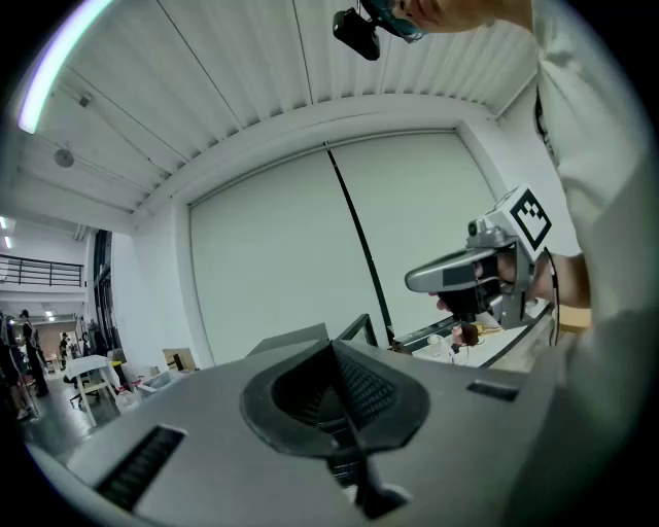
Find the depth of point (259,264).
1.37 metres

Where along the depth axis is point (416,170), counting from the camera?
1.35 metres

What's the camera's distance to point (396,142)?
1.40 metres

